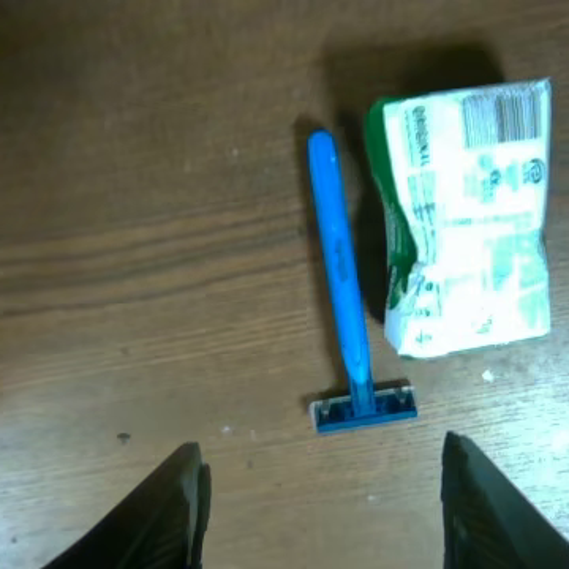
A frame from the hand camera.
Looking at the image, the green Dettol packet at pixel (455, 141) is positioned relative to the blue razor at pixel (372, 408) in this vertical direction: up.
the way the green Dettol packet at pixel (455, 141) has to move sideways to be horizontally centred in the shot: left.
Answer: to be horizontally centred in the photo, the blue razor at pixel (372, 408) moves left.
